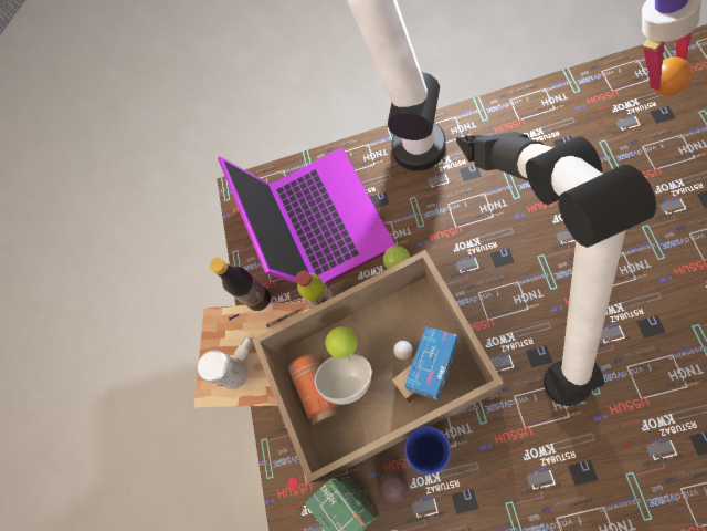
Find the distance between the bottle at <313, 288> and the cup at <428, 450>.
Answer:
15.7 inches
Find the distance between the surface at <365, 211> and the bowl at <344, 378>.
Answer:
15.7 inches
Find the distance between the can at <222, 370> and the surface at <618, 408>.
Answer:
30.7 inches
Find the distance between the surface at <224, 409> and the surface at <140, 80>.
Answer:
67.1 inches
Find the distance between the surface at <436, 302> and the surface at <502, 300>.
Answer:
5.5 inches
